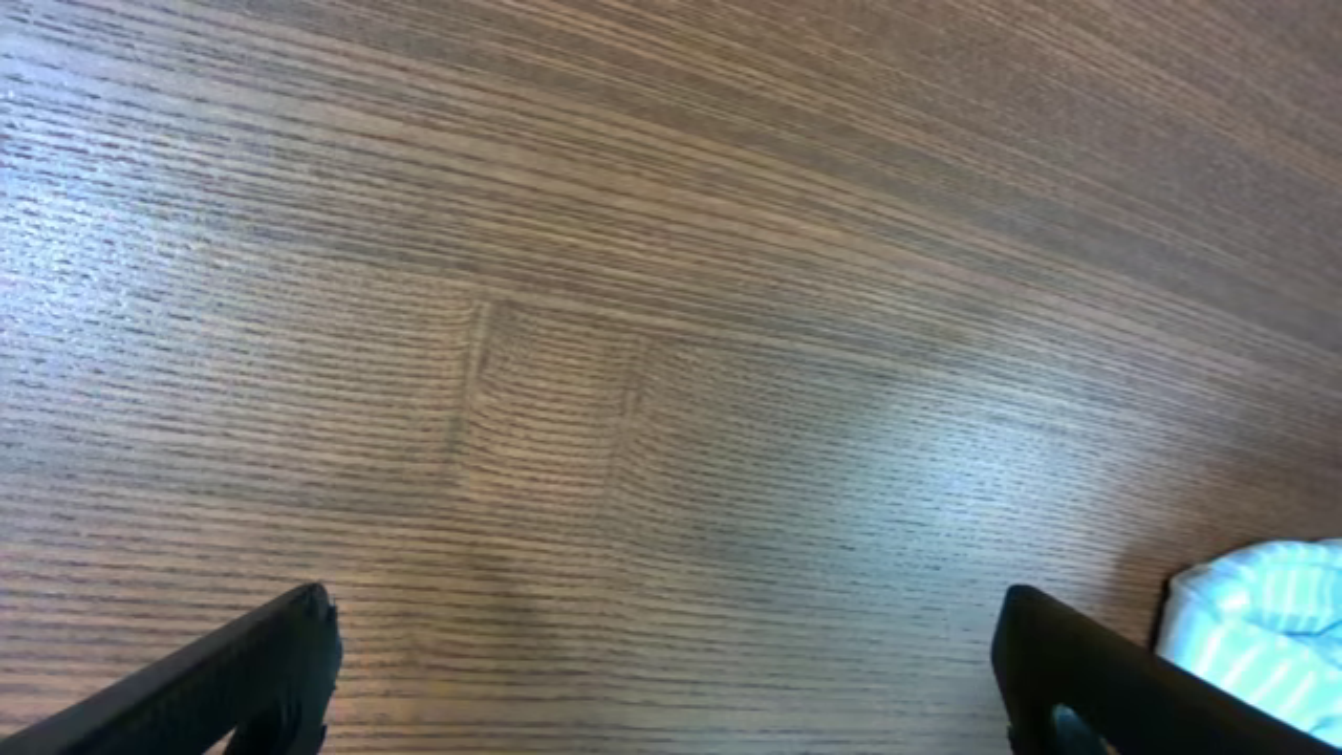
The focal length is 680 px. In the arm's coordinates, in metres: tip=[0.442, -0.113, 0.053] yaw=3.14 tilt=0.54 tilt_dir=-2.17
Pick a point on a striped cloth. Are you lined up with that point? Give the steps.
Striped cloth: at (1250, 628)
Where the gripper would land: (578, 521)
Gap right in the picture ≈ 0.218 m
Gap up in the picture ≈ -0.047 m
Picture right, in the arm's axes = (cos(yaw), sin(yaw)) = (cos(3.14), sin(3.14)) = (-1.000, 0.002)
Picture up, in the arm's axes = (-sin(yaw), cos(yaw)) = (-0.002, -1.000)
Move = gap right × picture right + gap up × picture up = 0.218 × (-1.000, 0.002) + (-0.047) × (-0.002, -1.000) = (-0.218, 0.047) m
Target = tip + move = (0.442, -0.113) + (-0.218, 0.047) = (0.224, -0.066) m
Distance to move = √((-0.218)² + 0.047²) = 0.223 m
Lined up (within 0.02 m)? 0.223 ≥ 0.02, so no
